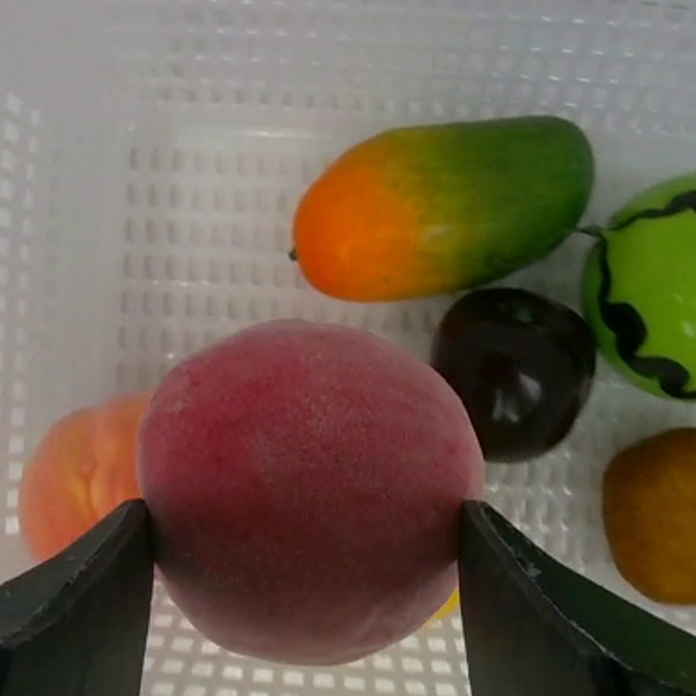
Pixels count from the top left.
open gripper how much for the pink-red fruit @ (310, 489), in cm? If something is missing from the image, reply 'not visible'. It measures about 6.5 centimetres.
Can you tell how far the orange-green mango @ (448, 198) is from the camera, in cm? If something is missing from the image, reply 'not visible'. Depth: 25.3 centimetres.
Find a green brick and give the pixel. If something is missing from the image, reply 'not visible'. not visible
